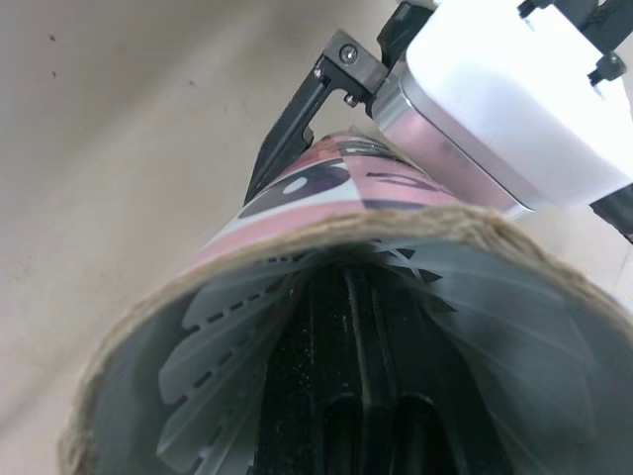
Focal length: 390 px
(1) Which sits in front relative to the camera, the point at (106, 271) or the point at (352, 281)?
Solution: point at (352, 281)
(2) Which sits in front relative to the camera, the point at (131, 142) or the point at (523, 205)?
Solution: point at (523, 205)
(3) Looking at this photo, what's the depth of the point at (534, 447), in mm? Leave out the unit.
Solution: 63
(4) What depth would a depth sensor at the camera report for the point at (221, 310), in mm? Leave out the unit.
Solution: 59
